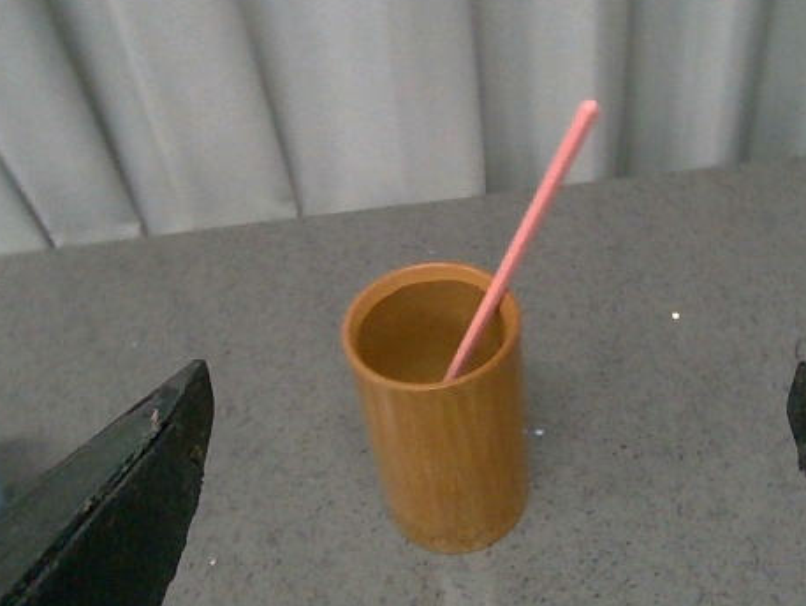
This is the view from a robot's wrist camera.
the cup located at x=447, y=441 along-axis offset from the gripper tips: 0.141 metres
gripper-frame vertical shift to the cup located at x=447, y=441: down: 0.167 metres
